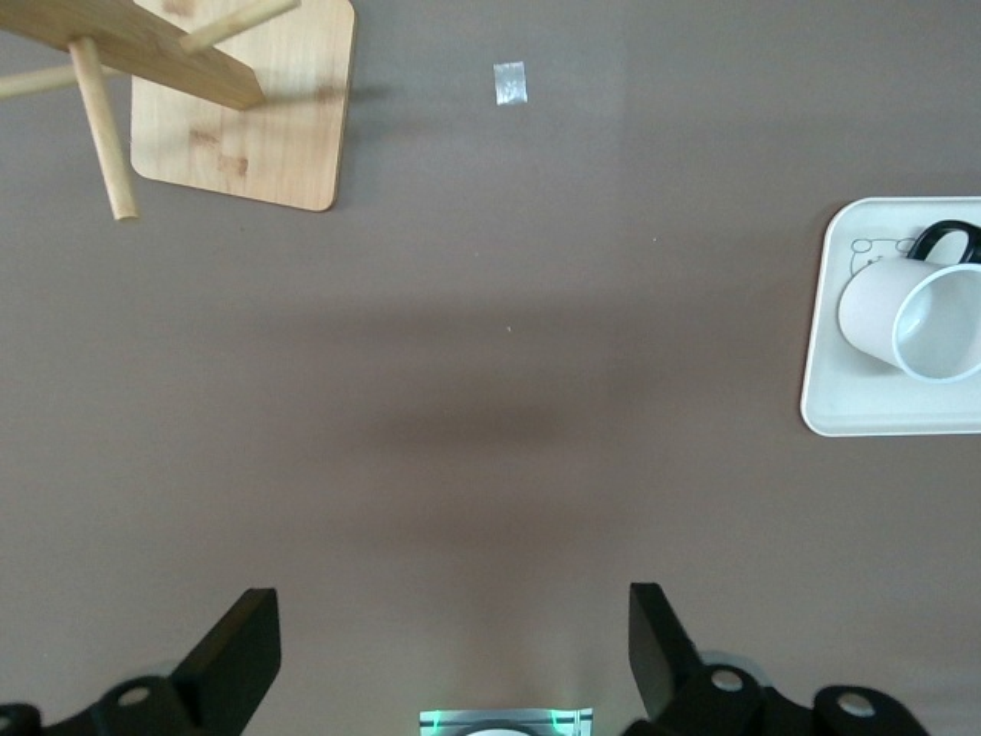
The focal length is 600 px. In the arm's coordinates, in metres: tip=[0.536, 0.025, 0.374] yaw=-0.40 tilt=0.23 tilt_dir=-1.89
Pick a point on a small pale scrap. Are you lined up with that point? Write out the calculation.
Small pale scrap: pixel (509, 75)
Spot straight below the gripper: (474, 314)
Offset right in the picture ~ 0.035 m
Offset up in the picture ~ 0.190 m
Picture right, in the arm's axes = (cos(yaw), sin(yaw)) = (cos(-0.40), sin(-0.40)) = (0.921, -0.389)
Picture up, in the arm's axes = (-sin(yaw), cos(yaw)) = (0.389, 0.921)
Move = offset right * picture right + offset up * picture up = 0.035 * (0.921, -0.389) + 0.190 * (0.389, 0.921) = (0.106, 0.161) m
New position = tip + move = (0.536, 0.025) + (0.106, 0.161) = (0.642, 0.186) m
Distance to move = sqrt(0.106**2 + 0.161**2) = 0.193 m
Lined up (within 0.02 m)? 0.193 >= 0.02, so no
